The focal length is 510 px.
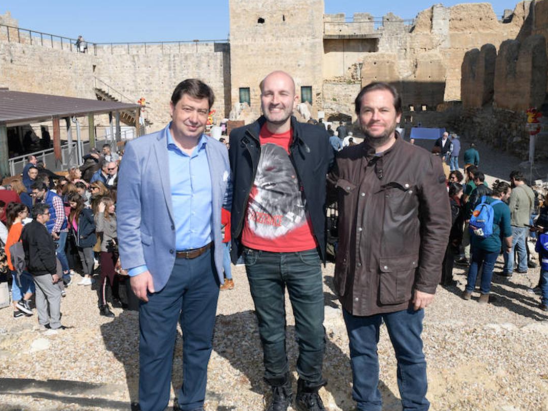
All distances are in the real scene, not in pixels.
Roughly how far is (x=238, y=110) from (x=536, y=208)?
17371mm

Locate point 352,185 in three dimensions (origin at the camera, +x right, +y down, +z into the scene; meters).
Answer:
(0.41, -0.10, 2.65)

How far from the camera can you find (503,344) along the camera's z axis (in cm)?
378

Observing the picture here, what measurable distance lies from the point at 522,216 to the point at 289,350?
478cm

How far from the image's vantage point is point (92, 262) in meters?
7.04

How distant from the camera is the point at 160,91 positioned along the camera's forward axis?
29423mm

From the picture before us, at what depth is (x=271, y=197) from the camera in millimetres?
2787

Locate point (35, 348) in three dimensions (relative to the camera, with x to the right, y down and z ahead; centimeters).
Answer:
(-177, 106, 384)

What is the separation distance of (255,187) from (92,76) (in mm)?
28463

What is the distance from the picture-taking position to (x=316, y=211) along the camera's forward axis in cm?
278

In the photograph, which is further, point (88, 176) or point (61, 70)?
point (61, 70)

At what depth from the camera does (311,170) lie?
9.06 feet

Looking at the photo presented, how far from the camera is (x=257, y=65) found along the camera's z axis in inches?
1079

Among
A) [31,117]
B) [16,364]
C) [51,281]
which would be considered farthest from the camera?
[31,117]

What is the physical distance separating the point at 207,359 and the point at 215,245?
0.67 m

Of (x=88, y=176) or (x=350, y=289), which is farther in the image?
(x=88, y=176)

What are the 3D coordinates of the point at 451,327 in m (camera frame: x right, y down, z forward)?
(1.44, 0.99, 4.14)

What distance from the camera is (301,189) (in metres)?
2.79

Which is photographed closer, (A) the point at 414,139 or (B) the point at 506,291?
(B) the point at 506,291

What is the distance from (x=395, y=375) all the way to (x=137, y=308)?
280cm

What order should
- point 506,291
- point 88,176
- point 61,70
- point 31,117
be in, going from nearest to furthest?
point 506,291, point 88,176, point 31,117, point 61,70

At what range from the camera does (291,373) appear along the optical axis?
11.3 feet

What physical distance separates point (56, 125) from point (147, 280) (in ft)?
39.2
